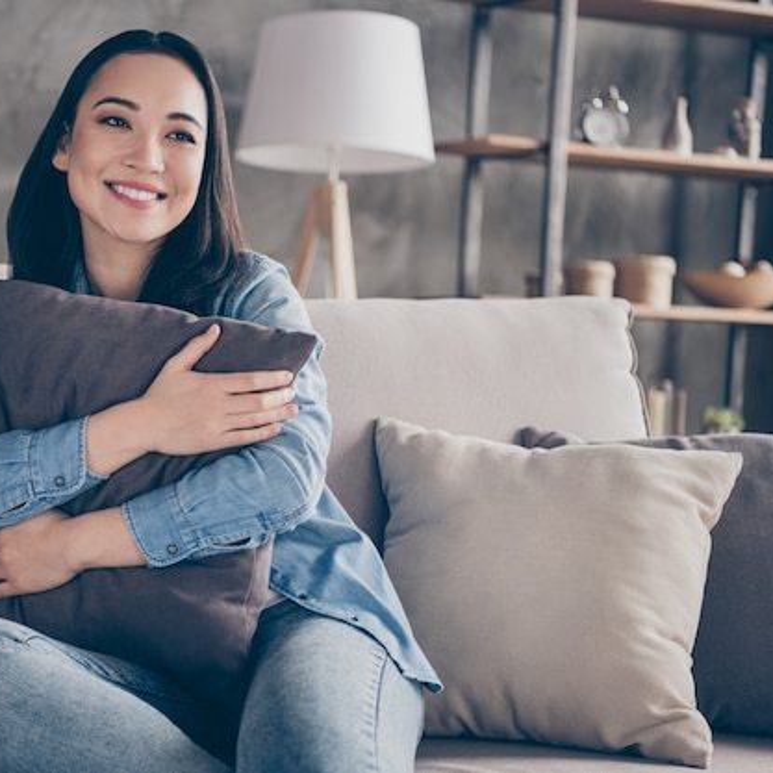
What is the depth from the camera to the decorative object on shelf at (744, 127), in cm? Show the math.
Edges: (745, 96), (743, 156)
Actual span parallel to the image plane ≈ 16.6 cm
Apparent span = √((745 - 743)² + (156 - 96)²) = 60 px
Focal length ≈ 1330 px
Distance from the camera = focal length × actual span / apparent span = 1330 × 16.6 / 60 = 368.0 cm
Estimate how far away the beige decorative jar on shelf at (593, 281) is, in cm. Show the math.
Edges: (565, 277), (615, 277)
Actual span parallel to the image plane ≈ 13.1 cm
Apparent span = 615 - 565 = 50 px
Distance from the camera = focal length × actual span / apparent span = 1330 × 13.1 / 50 = 348.5 cm
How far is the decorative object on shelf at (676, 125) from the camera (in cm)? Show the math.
Edges: (681, 95), (681, 155)
Actual span parallel to the image plane ≈ 16.4 cm
Apparent span = 155 - 95 = 60 px
Distance from the camera = focal length × actual span / apparent span = 1330 × 16.4 / 60 = 363.5 cm
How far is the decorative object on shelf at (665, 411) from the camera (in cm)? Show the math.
Edges: (665, 379), (665, 436)
Actual span parallel to the image plane ≈ 16.3 cm
Apparent span = 436 - 379 = 57 px
Distance from the camera = focal length × actual span / apparent span = 1330 × 16.3 / 57 = 380.3 cm
